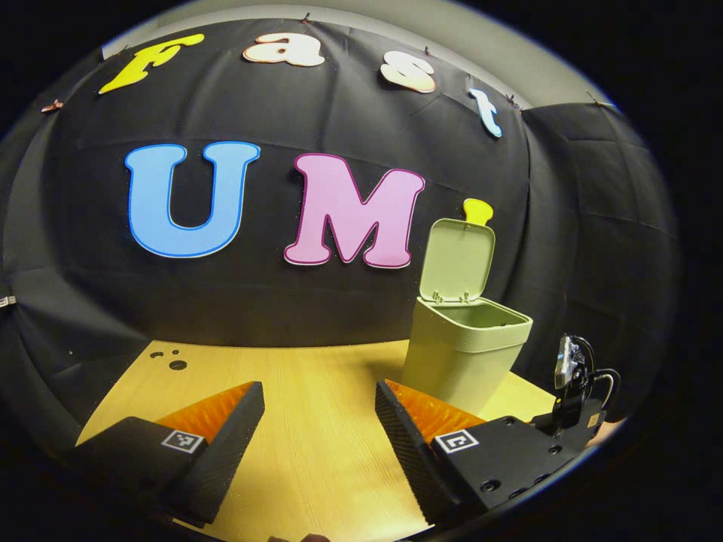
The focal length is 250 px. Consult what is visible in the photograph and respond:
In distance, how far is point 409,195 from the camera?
2.011ft

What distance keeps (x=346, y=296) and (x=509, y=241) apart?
0.712 m

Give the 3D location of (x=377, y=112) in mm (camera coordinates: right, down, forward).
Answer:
(67, -473, 510)

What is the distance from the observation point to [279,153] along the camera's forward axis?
44.7 cm

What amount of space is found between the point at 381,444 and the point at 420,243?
1.898ft

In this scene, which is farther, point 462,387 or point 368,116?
point 368,116

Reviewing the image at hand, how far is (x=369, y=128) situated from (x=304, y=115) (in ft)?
0.554

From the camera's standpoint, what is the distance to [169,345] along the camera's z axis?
52.1cm

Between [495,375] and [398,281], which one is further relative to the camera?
[398,281]

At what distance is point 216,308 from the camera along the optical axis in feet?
1.723

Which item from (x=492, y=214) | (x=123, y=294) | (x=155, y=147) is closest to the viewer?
(x=155, y=147)

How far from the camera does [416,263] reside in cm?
68.8

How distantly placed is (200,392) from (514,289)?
1.172 m

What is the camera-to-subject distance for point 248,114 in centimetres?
37.6

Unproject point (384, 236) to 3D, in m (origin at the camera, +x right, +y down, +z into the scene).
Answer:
(0.061, -0.100, 0.618)

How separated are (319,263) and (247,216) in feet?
0.700

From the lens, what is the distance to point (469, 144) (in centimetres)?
66.4

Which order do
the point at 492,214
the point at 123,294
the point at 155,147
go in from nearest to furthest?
the point at 155,147
the point at 123,294
the point at 492,214

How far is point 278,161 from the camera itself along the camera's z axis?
17.83 inches

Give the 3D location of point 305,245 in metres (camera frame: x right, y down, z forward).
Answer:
(-0.130, -0.070, 0.548)

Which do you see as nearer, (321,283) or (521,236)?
(321,283)

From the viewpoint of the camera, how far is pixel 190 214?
0.402 meters

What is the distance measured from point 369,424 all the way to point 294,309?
0.376 meters
